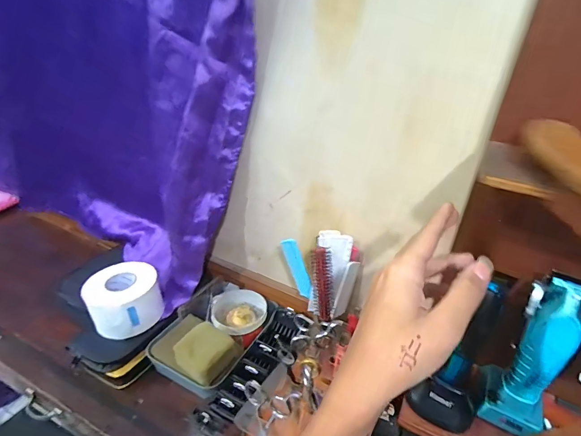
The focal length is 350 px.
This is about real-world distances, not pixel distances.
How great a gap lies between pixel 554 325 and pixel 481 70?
0.854ft

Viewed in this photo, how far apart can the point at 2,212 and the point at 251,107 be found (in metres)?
0.795

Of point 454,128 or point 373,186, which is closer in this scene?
point 454,128

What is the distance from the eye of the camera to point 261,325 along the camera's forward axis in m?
0.575

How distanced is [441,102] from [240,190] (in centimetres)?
31.7

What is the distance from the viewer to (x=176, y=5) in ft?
1.318

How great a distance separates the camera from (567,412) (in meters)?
0.393

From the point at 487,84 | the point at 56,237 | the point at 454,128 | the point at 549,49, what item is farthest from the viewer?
the point at 56,237

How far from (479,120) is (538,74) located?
62 mm

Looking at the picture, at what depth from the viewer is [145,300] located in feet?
1.773

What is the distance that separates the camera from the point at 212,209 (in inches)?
20.35

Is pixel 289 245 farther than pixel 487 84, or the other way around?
pixel 289 245

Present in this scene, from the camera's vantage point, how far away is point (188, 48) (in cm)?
42.8

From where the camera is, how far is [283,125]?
0.443 m

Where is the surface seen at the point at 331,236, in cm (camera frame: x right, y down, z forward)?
(5.5, 2.4, 45.1)

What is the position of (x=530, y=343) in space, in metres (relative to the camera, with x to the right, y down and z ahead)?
(0.254, 0.133, 0.342)

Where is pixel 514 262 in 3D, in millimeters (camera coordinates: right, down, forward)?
(247, 49, 357)

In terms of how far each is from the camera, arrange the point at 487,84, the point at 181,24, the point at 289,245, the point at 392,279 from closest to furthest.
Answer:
1. the point at 392,279
2. the point at 487,84
3. the point at 181,24
4. the point at 289,245

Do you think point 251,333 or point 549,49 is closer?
point 549,49

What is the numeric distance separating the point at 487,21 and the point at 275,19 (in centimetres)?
21.5

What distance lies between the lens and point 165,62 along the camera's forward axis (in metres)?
0.432

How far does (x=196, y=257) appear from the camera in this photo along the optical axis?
1.788 ft

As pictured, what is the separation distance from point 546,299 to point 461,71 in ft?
0.811
